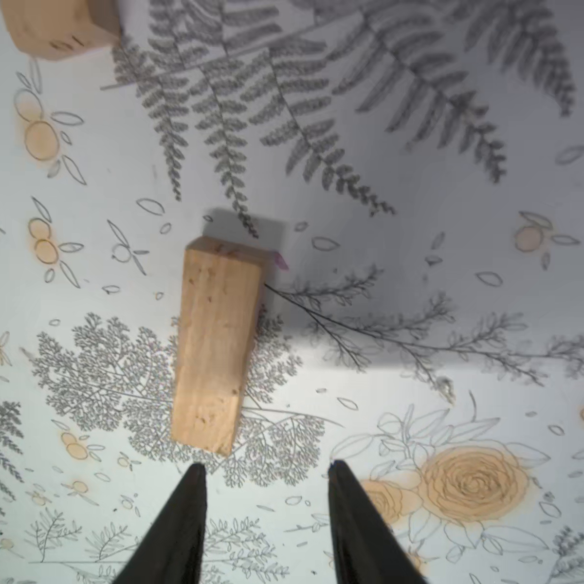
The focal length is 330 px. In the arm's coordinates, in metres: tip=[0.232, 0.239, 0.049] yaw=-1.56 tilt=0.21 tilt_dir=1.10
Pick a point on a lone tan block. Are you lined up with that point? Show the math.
Lone tan block: at (214, 348)
Going straight down, the gripper lands at: (283, 393)
Gap right in the picture: about -0.022 m
Gap up in the picture: about 0.025 m
Picture right, in the arm's axes = (cos(yaw), sin(yaw)) = (cos(-1.56), sin(-1.56)) = (0.011, -1.000)
Picture up, in the arm's axes = (-sin(yaw), cos(yaw)) = (1.000, 0.011)
Move = gap right * picture right + gap up * picture up = -0.022 * (0.011, -1.000) + 0.025 * (1.000, 0.011) = (0.025, 0.022) m
New position = tip + move = (0.232, 0.239) + (0.025, 0.022) = (0.257, 0.261) m
Length of the move = sqrt(0.025^2 + 0.022^2) = 0.033 m
Lined up (within 0.02 m)? 0.033 >= 0.02, so no
